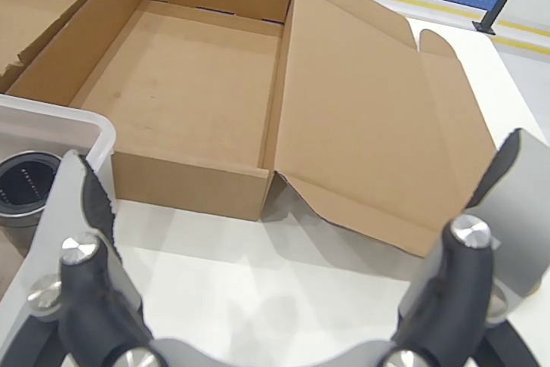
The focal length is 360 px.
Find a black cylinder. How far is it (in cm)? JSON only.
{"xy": [16, 190], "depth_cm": 23.1}
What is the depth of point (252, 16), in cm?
50.9
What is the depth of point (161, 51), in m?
0.432
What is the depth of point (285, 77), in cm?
33.3
